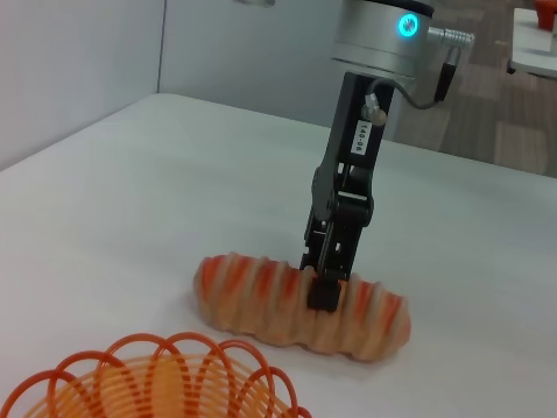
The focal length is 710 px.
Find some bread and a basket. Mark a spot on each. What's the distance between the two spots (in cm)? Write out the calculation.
Bread: pixel (246, 295), depth ≈ 43.7 cm
Basket: pixel (166, 382), depth ≈ 35.4 cm
Difference across the image ≈ 4.4 cm
Depth difference = 43.7 - 35.4 = 8.3 cm
Distance = sqrt(difference across the image^2 + depth difference^2) = sqrt(4.4^2 + 8.3^2) = 9.4 cm
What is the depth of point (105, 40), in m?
0.743
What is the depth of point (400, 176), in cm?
73.4
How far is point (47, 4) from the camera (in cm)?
63.2
